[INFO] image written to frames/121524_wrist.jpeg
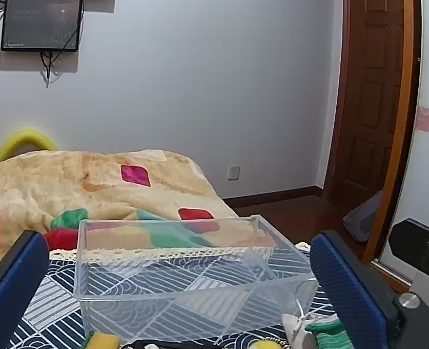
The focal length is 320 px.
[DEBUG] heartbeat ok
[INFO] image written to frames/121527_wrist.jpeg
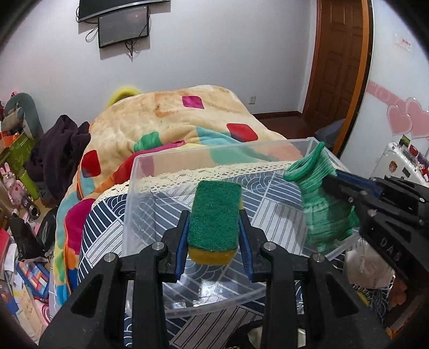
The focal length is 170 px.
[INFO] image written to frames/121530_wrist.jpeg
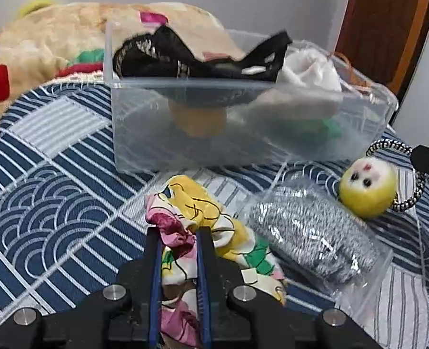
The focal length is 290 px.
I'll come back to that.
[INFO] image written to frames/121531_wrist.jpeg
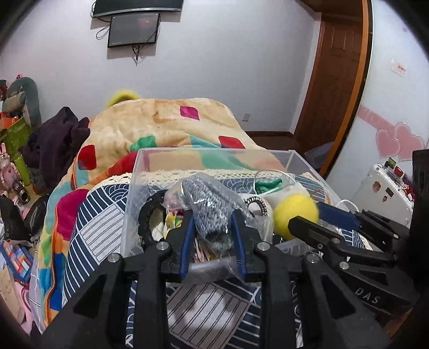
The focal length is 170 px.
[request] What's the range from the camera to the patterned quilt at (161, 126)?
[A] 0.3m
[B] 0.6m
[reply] B
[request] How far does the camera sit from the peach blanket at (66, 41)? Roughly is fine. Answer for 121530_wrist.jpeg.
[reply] 0.6m.
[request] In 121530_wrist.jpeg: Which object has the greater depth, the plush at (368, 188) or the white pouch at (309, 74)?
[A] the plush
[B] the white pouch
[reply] B
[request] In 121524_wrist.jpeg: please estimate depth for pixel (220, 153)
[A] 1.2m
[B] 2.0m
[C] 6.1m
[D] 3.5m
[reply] B
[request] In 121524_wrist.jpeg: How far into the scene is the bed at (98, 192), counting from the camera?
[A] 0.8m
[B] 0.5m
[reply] A
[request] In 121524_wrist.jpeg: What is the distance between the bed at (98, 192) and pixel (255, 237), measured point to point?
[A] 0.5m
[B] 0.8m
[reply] A
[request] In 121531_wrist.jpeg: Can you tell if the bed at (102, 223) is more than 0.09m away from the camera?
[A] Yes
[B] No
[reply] A
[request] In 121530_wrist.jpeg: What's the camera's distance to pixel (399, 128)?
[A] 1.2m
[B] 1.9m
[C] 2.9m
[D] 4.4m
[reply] A
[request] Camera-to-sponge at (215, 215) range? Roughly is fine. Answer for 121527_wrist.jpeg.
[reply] 0.1m.
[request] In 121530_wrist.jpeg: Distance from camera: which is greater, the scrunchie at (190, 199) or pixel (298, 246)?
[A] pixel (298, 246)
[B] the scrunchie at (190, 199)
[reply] A
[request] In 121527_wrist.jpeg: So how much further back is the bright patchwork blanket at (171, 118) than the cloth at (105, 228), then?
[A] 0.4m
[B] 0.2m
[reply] A
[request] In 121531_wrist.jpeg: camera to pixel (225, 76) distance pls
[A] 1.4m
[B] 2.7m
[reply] A
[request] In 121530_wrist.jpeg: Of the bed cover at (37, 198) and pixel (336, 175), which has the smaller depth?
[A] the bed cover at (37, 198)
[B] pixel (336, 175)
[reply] A
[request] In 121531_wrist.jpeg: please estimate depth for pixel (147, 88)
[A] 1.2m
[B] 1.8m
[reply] A
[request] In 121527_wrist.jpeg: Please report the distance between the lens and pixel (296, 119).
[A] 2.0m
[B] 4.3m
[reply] A
